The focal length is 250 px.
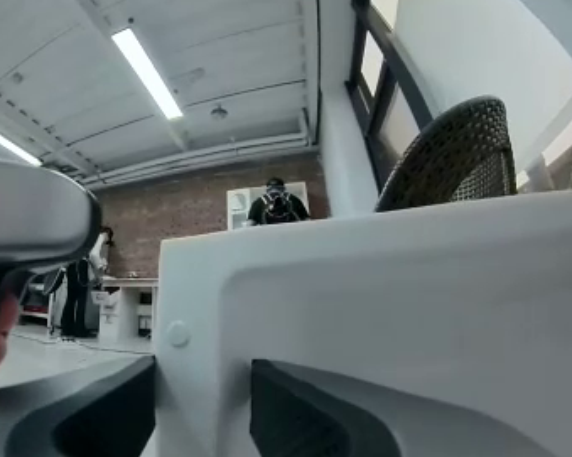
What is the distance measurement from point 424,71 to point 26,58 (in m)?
3.531

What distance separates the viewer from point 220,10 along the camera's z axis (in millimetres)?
1837

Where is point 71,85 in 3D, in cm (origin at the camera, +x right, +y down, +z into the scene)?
(-232.9, -175.0, 204.5)

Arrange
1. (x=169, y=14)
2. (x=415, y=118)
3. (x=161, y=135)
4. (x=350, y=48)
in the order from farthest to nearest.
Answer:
(x=161, y=135), (x=350, y=48), (x=169, y=14), (x=415, y=118)

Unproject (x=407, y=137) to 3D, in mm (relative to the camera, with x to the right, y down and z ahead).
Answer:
(892, -644, 1821)

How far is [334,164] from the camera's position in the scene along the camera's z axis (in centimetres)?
264.2

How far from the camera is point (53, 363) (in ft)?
3.121

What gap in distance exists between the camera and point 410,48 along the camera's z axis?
4.473 feet

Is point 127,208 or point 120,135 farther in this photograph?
point 127,208

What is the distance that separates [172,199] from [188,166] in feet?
1.820

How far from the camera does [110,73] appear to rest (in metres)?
2.101

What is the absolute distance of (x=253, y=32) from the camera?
2122mm

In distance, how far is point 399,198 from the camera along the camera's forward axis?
31.0 centimetres

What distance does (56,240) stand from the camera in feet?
0.167

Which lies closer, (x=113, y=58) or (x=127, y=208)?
(x=113, y=58)

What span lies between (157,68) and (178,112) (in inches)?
23.04

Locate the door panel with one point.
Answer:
(426, 306)

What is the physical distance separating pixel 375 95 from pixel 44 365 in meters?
2.856
